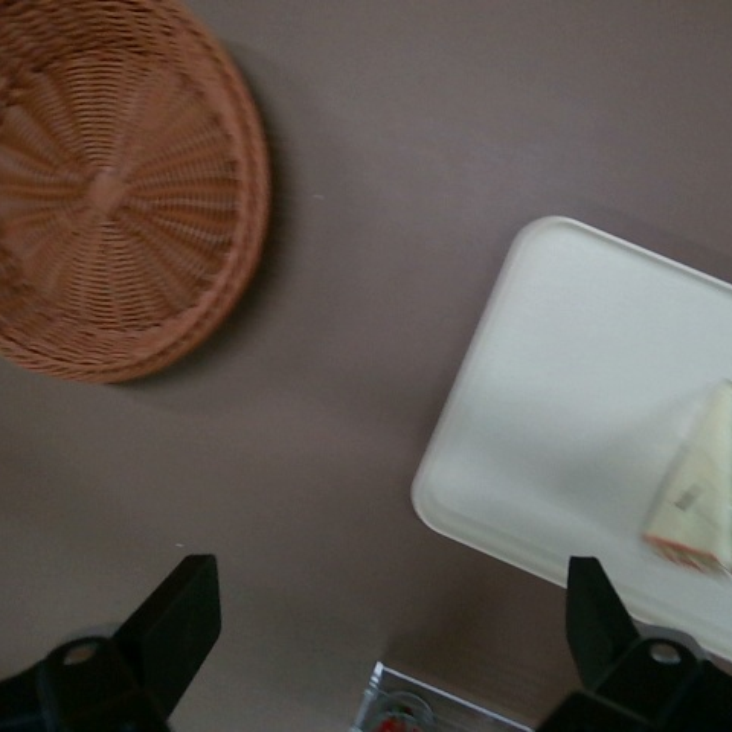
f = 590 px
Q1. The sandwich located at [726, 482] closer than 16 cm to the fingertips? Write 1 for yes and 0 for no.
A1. 0

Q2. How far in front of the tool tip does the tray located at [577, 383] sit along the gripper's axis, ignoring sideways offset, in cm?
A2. 29.3

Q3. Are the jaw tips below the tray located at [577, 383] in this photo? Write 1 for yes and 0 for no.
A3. 1

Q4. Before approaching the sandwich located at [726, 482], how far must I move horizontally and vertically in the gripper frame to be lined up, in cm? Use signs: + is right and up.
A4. (23.1, -7.7)

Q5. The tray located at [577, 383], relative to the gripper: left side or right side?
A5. right

